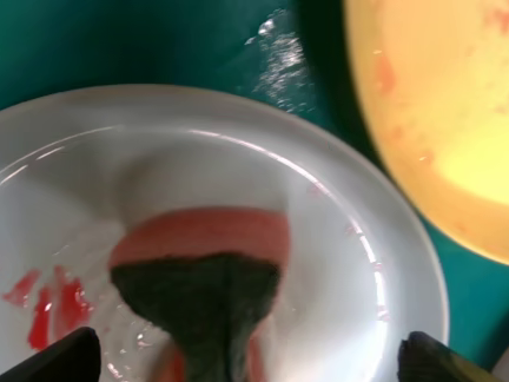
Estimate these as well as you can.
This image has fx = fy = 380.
1. how do i move the hand so it points straight at the pink sponge at (209,294), left/right and up/down
Use millimeters. No need to be exact. Spell it out.
Left by ten millimetres, up by nine millimetres
2. Tell me the along-axis distance from the gripper's tips to the pink sponge at (209,294). Use millimeters. No need to be exact. Spell it out.
Ten millimetres
3. Camera-to-light blue plate at (368,294) range in millimeters? No need to be exact. Spell it out.
One hundred forty-three millimetres
4. The light blue plate at (368,294), left of the hand or right of it?
Right
